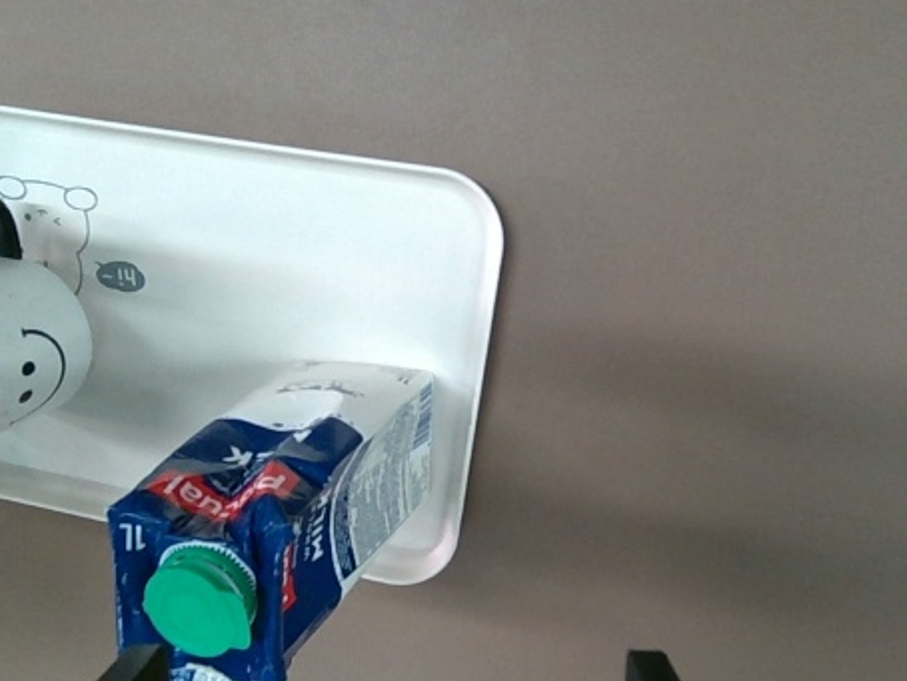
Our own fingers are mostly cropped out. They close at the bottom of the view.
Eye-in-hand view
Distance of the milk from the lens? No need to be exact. 23 centimetres.
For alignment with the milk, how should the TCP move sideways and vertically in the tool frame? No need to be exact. Left: 4 centimetres; up: 1 centimetre.
